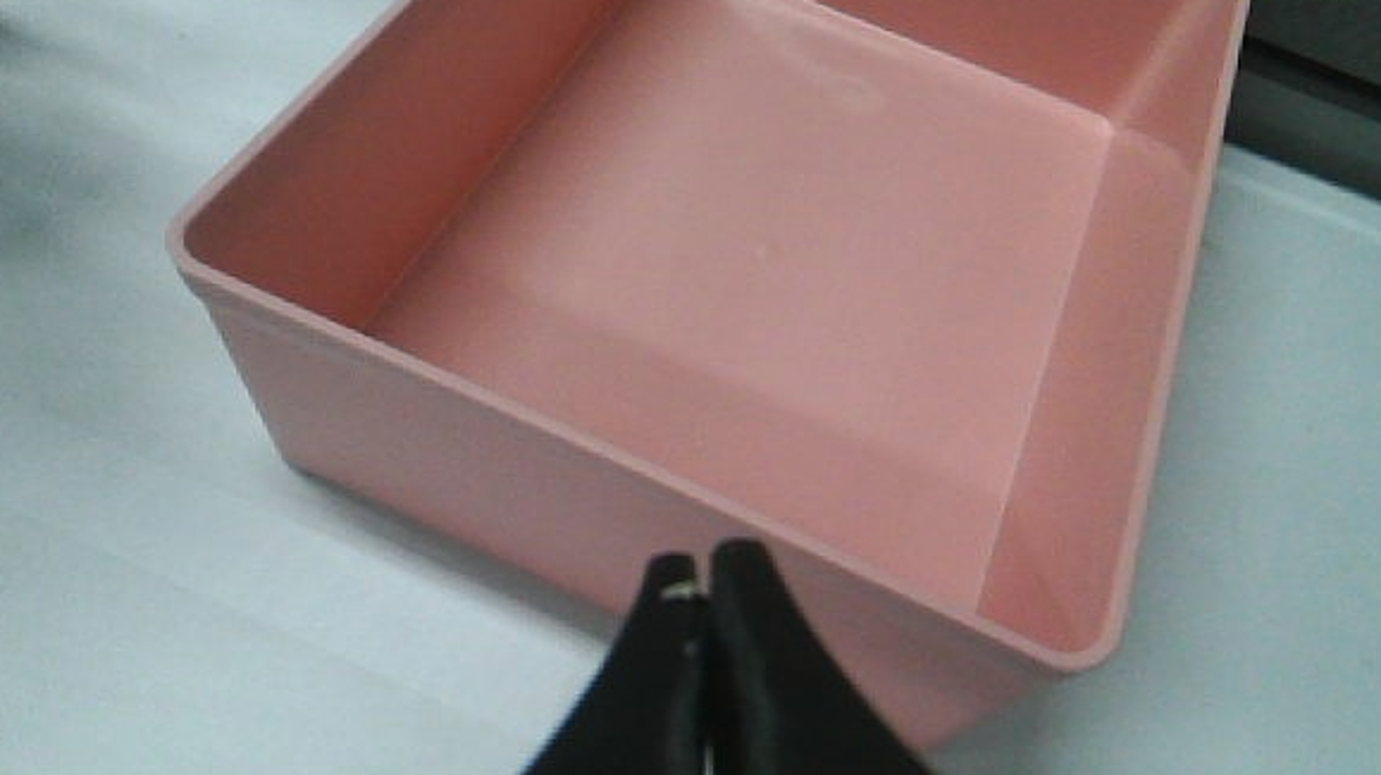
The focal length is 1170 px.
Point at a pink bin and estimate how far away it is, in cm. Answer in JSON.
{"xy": [752, 196], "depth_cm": 45.3}
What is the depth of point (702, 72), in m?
0.491
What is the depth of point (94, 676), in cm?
31.4
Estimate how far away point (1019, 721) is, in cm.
34.8
